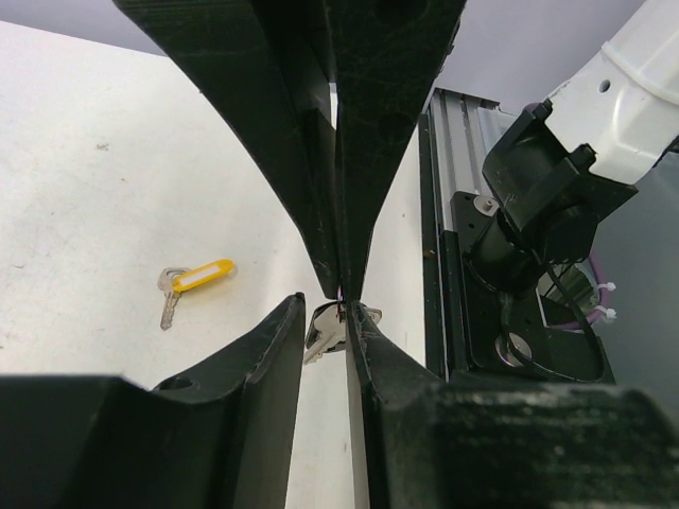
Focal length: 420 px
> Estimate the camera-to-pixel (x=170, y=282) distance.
approximately 32.0 centimeters
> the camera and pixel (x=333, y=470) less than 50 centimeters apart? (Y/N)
Y
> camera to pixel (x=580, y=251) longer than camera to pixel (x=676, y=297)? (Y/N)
N
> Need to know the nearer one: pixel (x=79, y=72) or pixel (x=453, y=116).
pixel (x=79, y=72)
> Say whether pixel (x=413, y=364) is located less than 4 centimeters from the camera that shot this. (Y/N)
N
